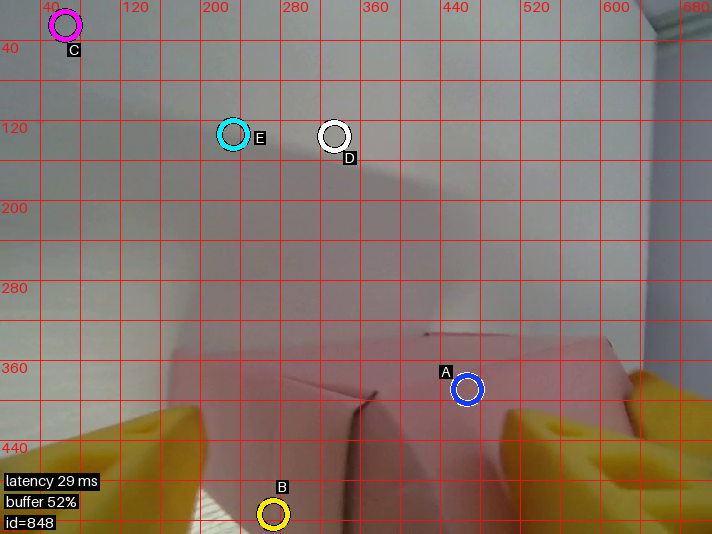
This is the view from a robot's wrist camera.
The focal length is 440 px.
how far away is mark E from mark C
0.064 metres
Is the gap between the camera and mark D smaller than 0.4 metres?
yep
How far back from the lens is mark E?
0.179 metres
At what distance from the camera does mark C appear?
0.138 metres
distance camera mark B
0.112 metres
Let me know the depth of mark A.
0.108 metres
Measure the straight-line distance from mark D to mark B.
0.167 metres
